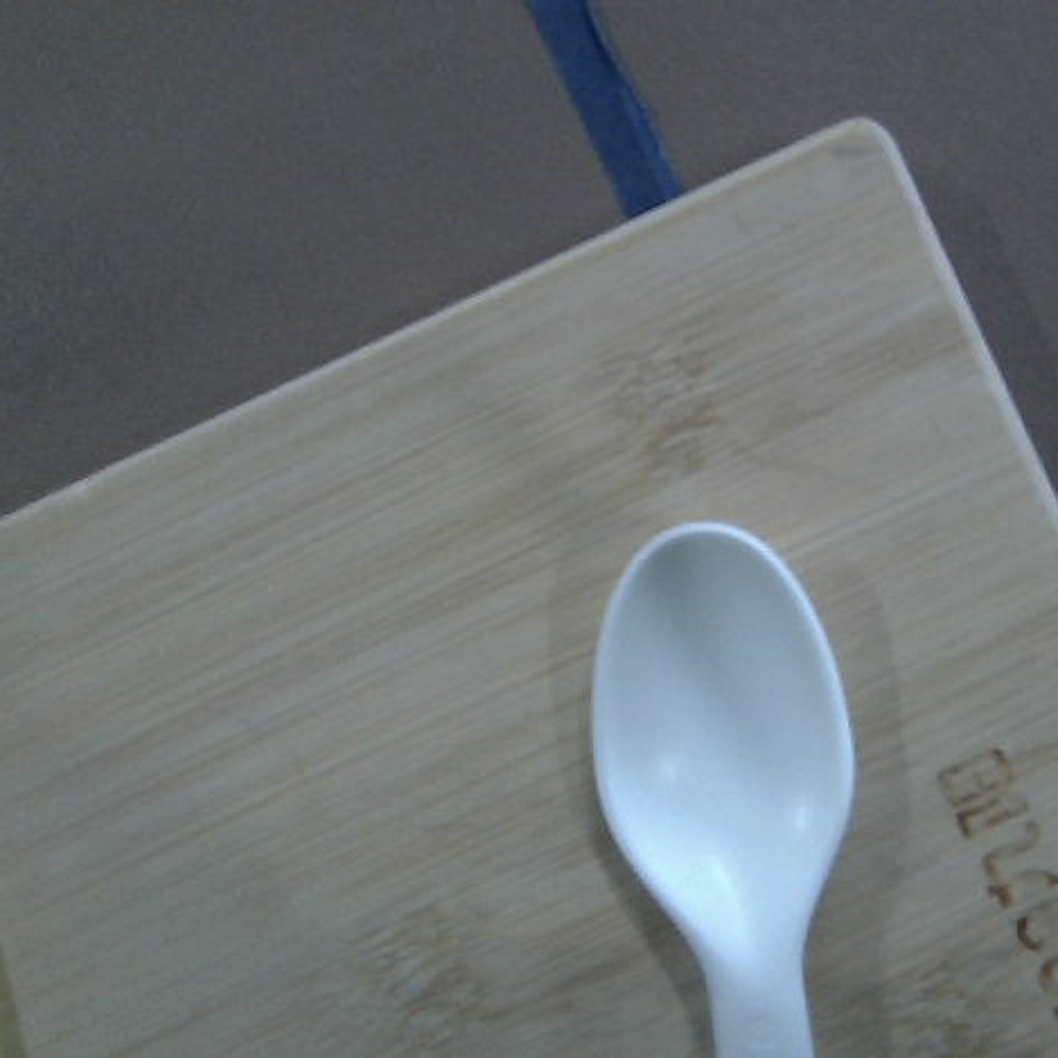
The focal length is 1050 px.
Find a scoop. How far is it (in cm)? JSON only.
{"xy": [720, 716], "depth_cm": 14.4}
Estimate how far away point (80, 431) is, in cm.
16.4
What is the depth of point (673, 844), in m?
0.143
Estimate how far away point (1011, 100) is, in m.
0.166
